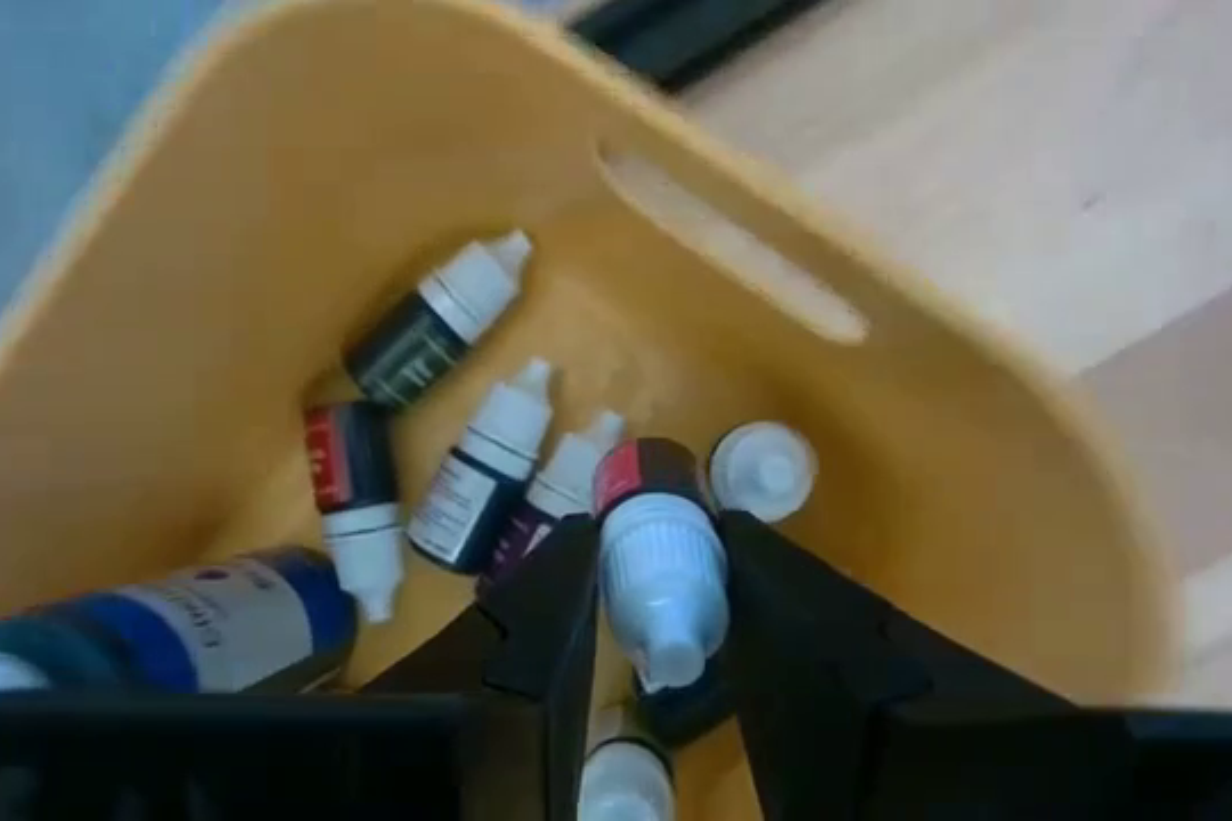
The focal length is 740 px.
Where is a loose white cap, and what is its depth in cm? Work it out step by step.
Pixel: (763, 466)
Opposite edges: (710, 456), (814, 483)
Size in the image = sqrt((814 - 710)^2 + (483 - 456)^2) = 107 px
Actual size ≈ 1.9 cm
Depth = focal length * actual size / size in the image = 740 * 1.9 / 107 = 13.1 cm
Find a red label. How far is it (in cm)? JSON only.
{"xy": [320, 459], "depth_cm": 15.6}
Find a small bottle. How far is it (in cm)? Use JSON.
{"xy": [655, 548], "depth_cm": 9.0}
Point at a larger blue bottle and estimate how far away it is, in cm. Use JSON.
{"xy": [172, 628], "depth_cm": 11.5}
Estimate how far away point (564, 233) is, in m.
0.157
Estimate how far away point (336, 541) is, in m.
0.155
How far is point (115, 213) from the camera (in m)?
0.097
